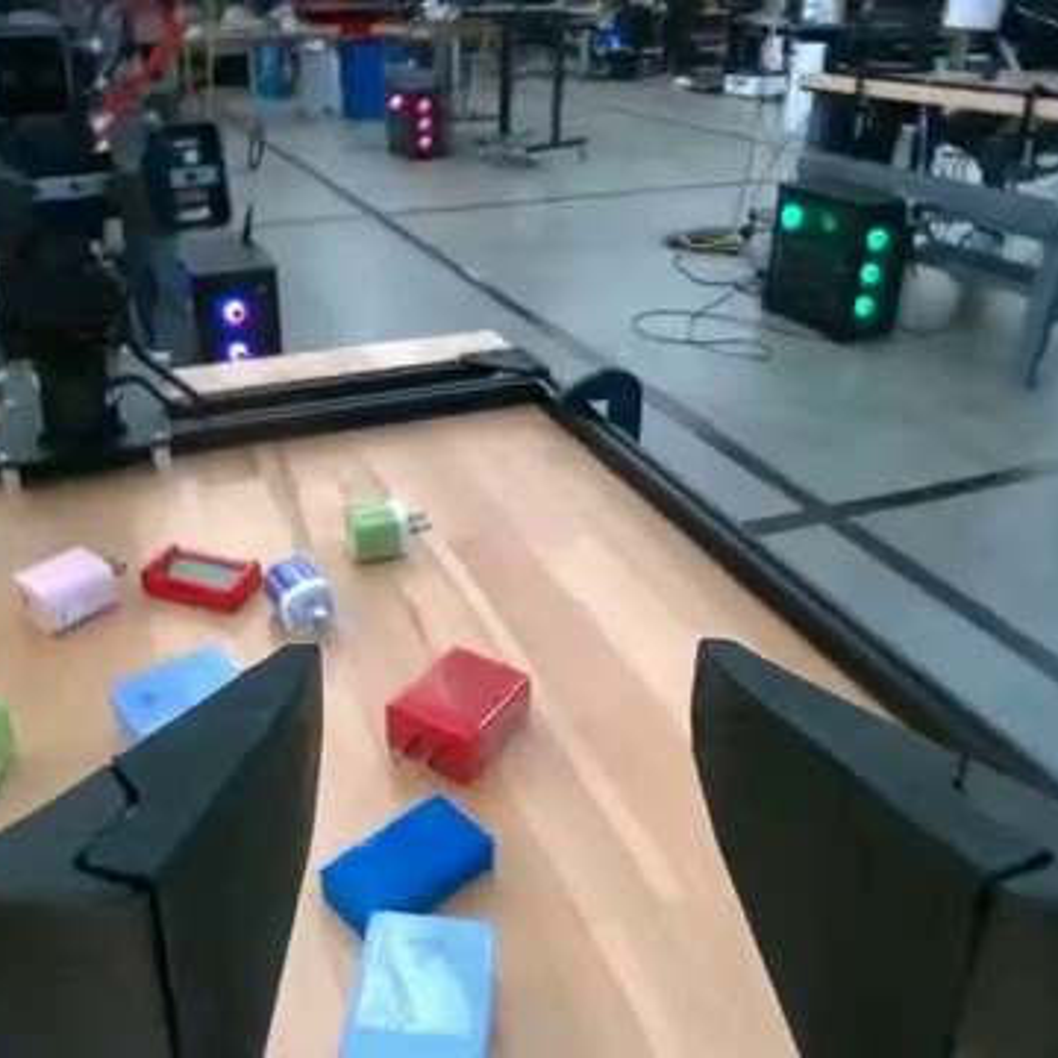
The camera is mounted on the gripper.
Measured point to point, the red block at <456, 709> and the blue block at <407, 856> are 0.078 metres apart.
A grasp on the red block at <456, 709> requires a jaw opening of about 0.062 metres.
